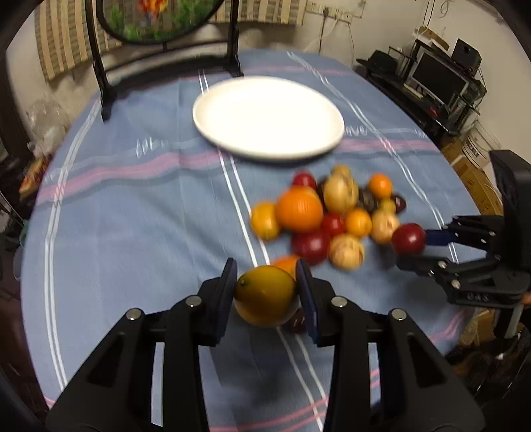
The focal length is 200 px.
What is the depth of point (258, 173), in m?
0.273
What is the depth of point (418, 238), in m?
0.152
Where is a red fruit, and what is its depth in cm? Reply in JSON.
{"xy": [408, 239], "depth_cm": 15.5}
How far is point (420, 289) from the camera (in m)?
0.198
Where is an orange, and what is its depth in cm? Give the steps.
Location: (299, 207)
Edges: (275, 209), (322, 209)
Span in pixels = 322 − 275 = 47 px
True span ≈ 4.3 cm
Depth = focal length × true span / span in pixels = 200 × 4.3 / 47 = 18.3 cm
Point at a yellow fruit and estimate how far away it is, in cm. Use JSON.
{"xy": [266, 300], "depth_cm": 9.6}
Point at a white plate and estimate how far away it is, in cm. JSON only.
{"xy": [264, 117], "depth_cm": 33.5}
